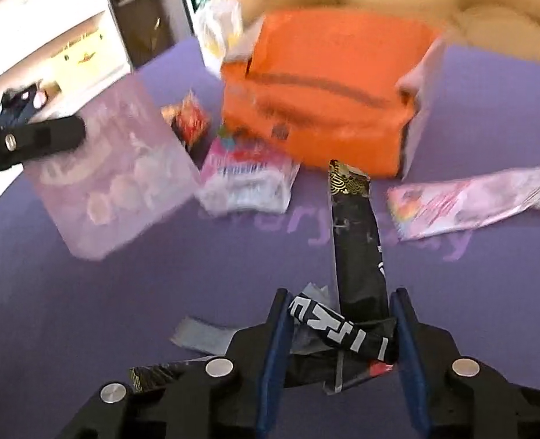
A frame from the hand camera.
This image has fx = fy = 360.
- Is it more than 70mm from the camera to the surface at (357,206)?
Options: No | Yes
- Yes
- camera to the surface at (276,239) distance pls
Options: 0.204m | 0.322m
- 0.204m
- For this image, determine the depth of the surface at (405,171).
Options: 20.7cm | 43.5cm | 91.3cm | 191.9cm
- 20.7cm
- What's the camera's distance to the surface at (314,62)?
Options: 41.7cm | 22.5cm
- 22.5cm
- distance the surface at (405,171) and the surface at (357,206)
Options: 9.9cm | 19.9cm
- 9.9cm
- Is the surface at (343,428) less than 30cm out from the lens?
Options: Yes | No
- Yes
